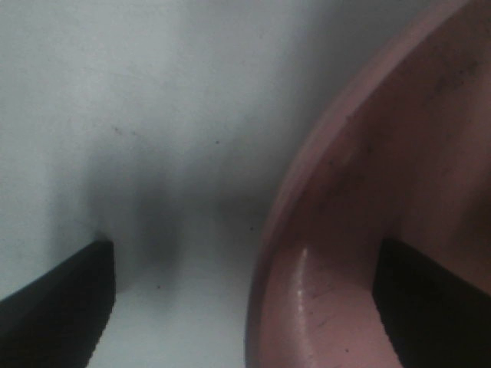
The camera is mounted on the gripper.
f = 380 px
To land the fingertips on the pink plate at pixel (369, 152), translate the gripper 0.034 metres to the right, 0.038 metres up and 0.002 metres back.
